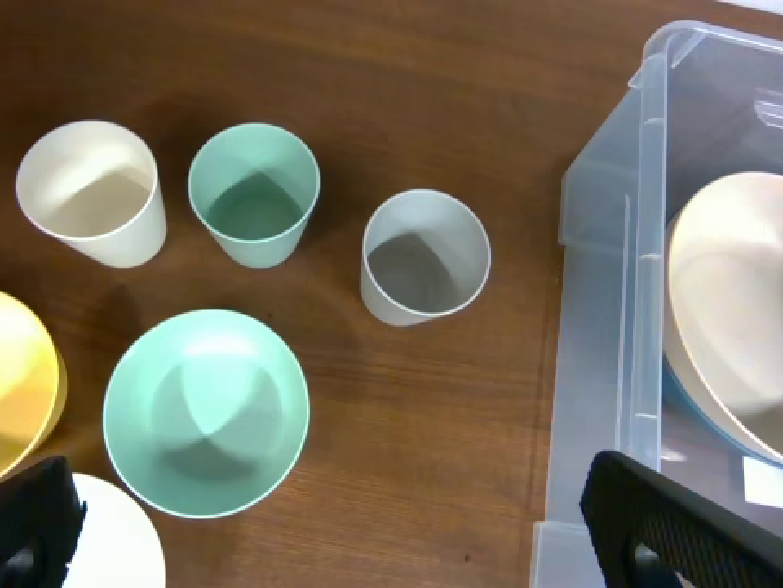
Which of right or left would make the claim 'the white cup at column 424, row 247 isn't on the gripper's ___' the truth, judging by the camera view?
Left
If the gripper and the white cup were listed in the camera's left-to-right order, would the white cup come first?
No
